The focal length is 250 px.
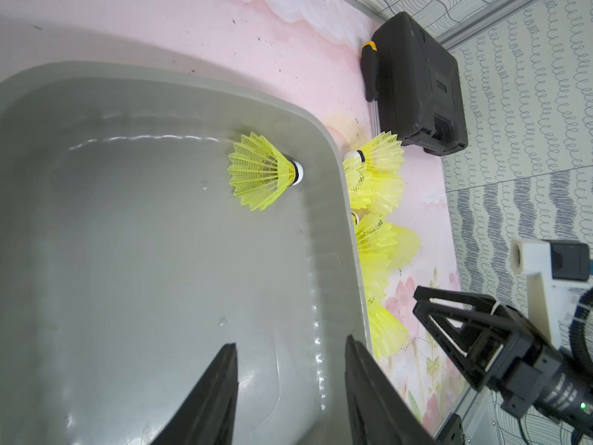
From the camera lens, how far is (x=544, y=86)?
500mm

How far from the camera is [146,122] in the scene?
0.185 meters

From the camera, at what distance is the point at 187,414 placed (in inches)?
2.53

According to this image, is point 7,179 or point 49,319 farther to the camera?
point 49,319

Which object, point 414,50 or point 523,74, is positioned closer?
point 414,50

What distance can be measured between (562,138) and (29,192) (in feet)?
2.530

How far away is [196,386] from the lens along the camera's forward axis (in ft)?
0.244

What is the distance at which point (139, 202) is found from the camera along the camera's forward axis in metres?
0.192

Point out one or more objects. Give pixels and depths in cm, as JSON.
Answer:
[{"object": "black ribbed case", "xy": [418, 76], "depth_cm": 39.7}, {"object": "screwdriver", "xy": [369, 73], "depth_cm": 39.8}]

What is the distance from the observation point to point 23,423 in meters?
0.128

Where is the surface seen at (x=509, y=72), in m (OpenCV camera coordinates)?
(0.458, -0.303, 0.537)

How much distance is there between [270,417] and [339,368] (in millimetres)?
86

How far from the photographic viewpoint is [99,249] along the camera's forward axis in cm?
17.4

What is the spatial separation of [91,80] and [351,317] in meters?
0.274

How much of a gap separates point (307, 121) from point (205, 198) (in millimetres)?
117

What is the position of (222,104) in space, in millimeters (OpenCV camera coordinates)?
(-58, -87, 193)

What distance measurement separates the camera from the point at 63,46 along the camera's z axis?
0.567 ft

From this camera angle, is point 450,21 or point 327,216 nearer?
point 327,216
